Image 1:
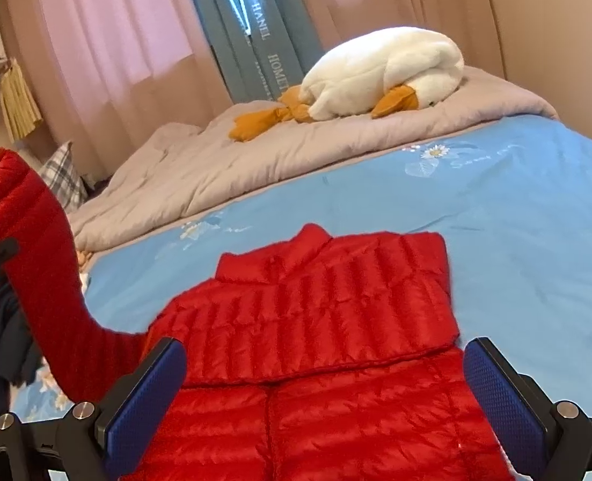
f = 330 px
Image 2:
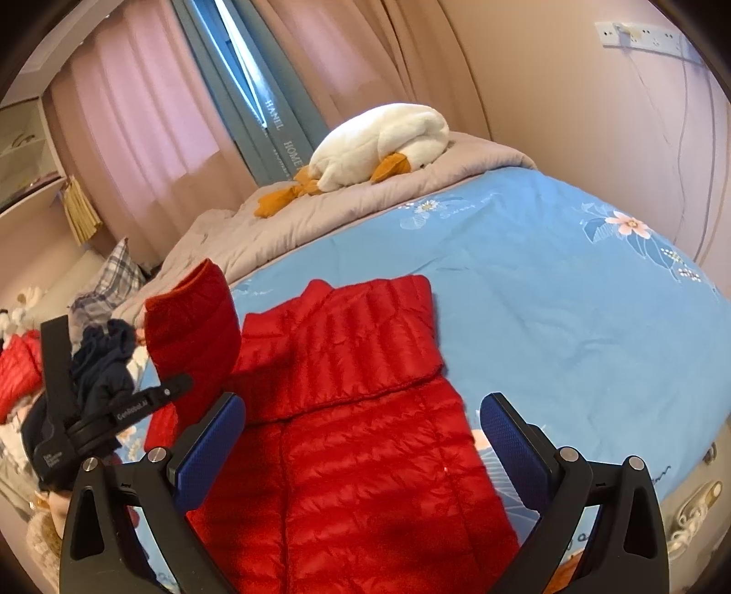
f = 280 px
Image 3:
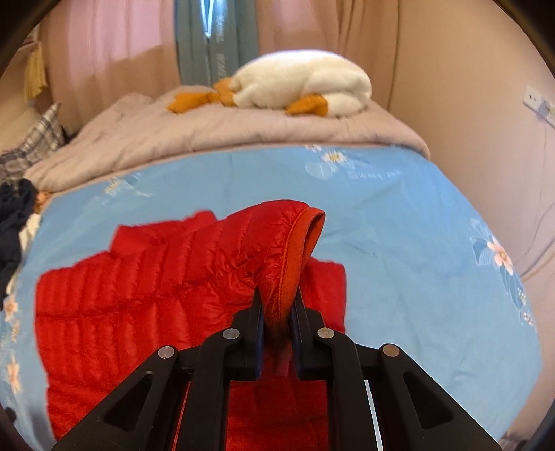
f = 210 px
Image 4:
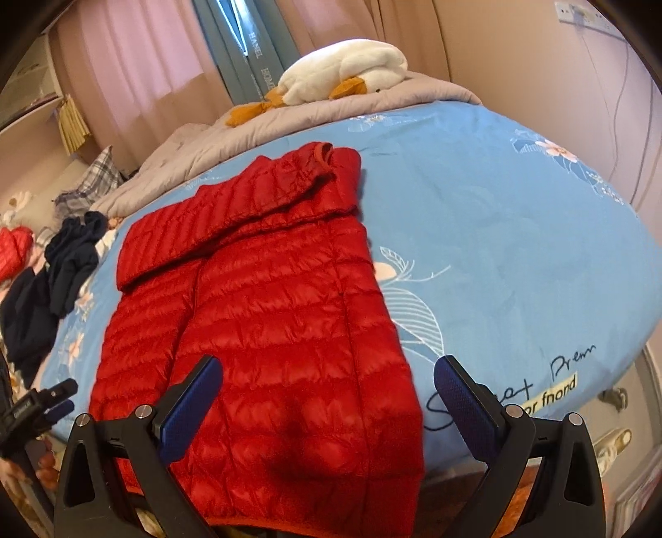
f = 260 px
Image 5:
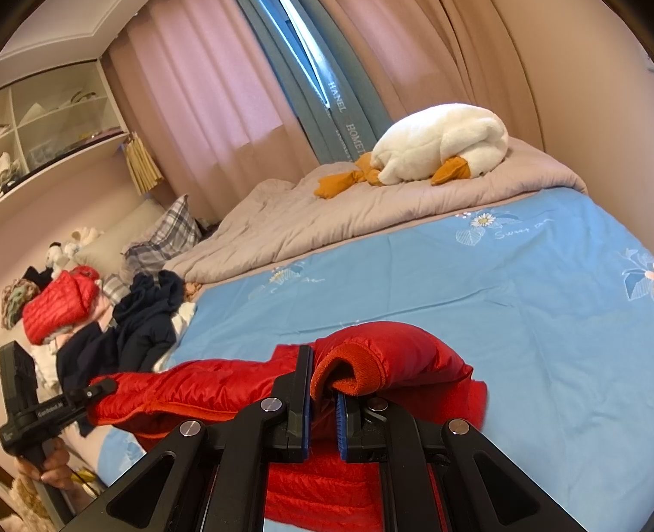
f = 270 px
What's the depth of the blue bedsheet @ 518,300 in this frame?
34.5 centimeters
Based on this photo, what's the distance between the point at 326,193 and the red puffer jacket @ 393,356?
101.6 centimeters
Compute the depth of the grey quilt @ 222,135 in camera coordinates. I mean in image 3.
50.9 centimeters
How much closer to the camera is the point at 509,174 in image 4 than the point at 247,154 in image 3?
21.2 centimeters
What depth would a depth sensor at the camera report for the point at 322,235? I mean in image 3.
32.2 centimeters
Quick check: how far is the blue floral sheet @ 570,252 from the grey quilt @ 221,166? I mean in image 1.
82.3 centimeters
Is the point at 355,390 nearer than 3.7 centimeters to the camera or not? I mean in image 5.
no
